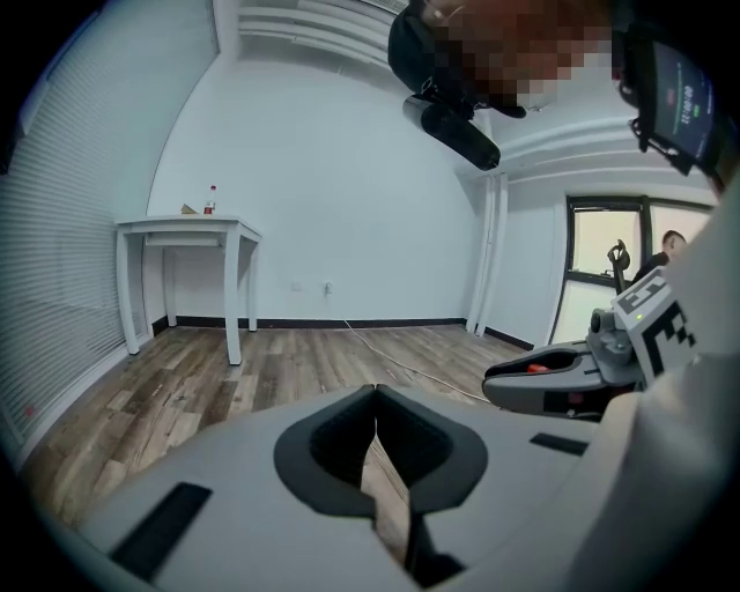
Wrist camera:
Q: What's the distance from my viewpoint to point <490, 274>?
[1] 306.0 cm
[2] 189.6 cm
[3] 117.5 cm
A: [2]
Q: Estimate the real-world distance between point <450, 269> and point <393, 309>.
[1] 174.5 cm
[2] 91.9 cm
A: [2]
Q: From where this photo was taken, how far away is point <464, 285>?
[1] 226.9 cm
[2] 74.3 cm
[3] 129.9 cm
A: [1]
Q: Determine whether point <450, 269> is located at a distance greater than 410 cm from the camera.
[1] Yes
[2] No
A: [2]
